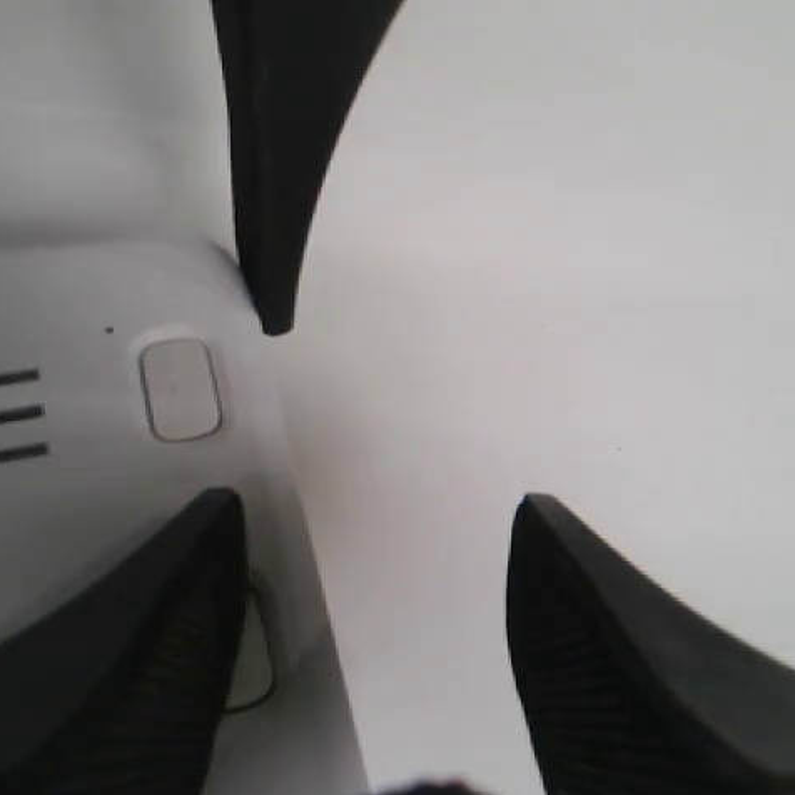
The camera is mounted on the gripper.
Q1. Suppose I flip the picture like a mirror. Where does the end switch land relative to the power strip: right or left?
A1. left

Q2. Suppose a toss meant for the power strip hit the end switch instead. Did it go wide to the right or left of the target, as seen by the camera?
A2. right

